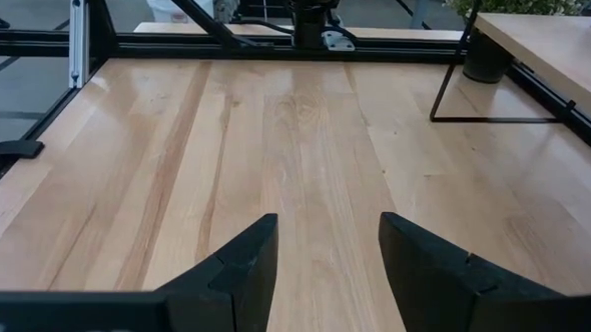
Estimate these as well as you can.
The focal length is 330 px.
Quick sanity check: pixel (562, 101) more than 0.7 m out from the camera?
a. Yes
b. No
b.
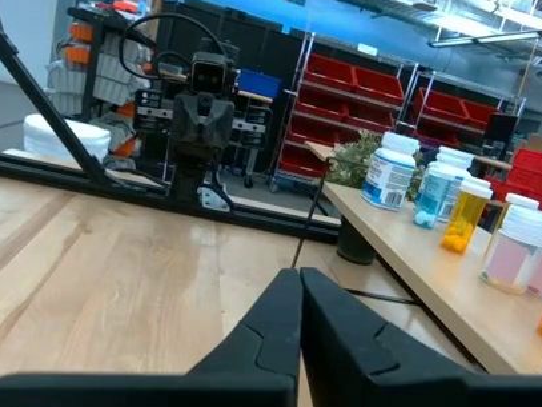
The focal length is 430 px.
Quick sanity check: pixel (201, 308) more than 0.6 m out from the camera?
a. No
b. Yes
a.
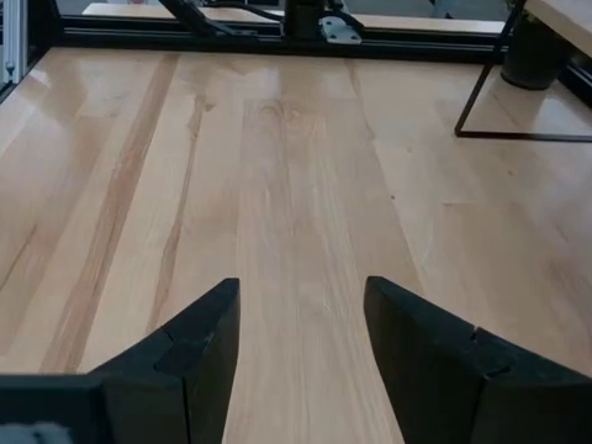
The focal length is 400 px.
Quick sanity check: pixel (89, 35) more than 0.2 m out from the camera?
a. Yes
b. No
a.
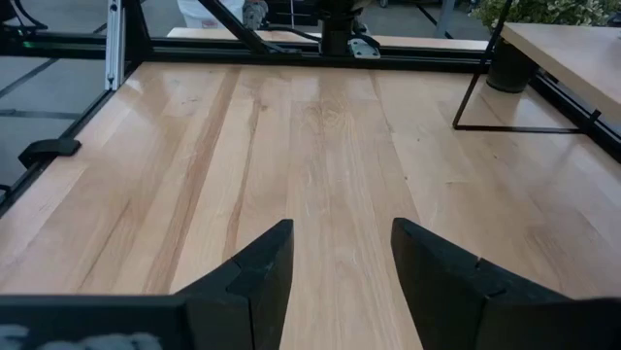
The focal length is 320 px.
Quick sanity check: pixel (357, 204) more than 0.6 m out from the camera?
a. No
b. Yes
a.
